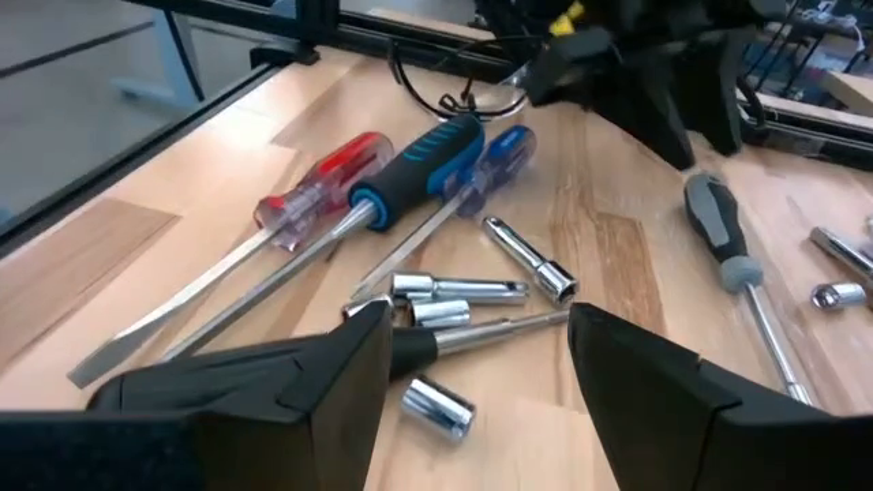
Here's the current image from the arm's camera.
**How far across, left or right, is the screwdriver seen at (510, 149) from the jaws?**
right: 3.6 cm

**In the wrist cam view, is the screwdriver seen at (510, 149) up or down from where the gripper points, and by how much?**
up: 1.2 cm

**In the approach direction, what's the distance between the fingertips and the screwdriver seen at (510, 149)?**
21.1 cm

